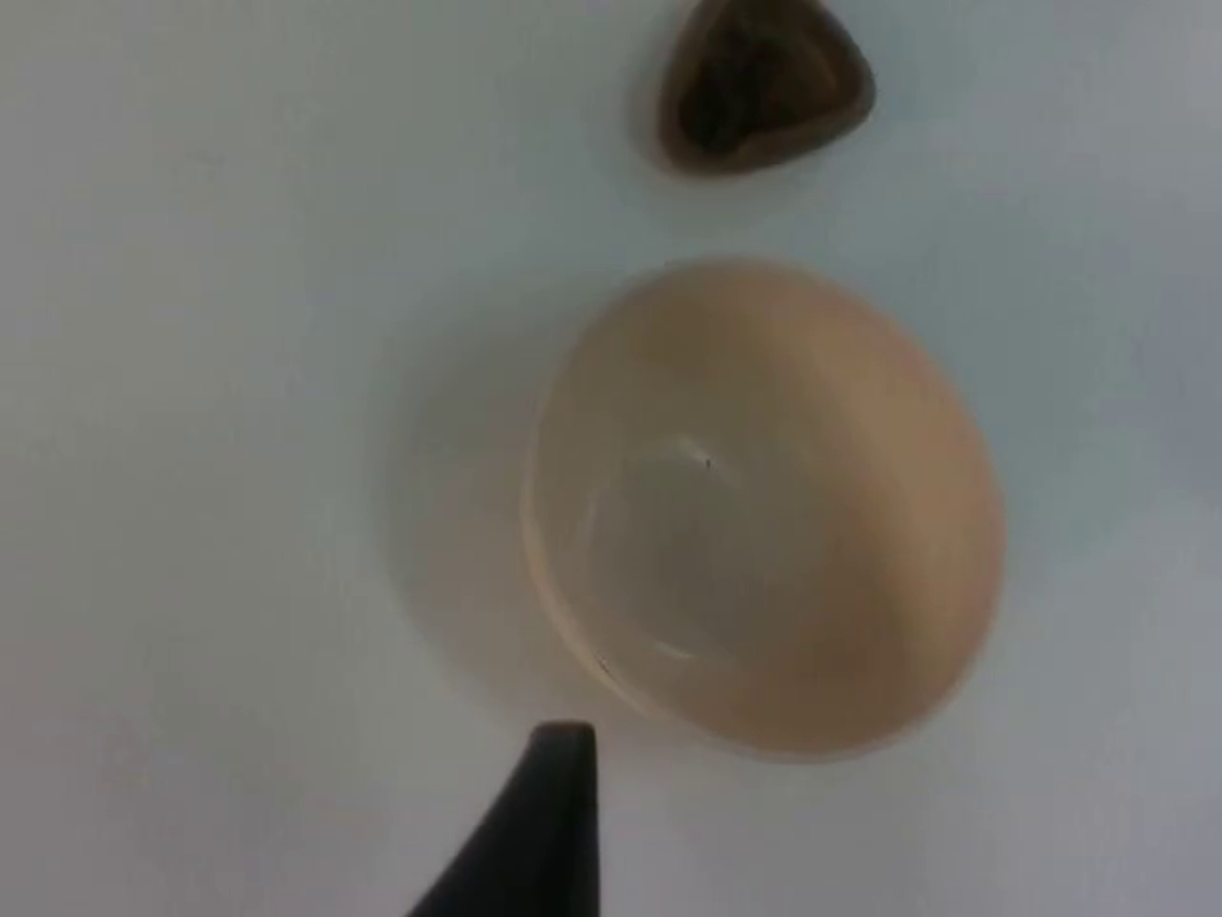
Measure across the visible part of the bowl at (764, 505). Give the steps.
True size ≈ 13.4 cm
Edges: (696, 724), (841, 291)
Size in pixels = √((841 - 696)² + (724 - 291)²) = 457 px
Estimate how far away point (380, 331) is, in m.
0.369
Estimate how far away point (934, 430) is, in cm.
35.7
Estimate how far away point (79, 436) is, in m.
0.327
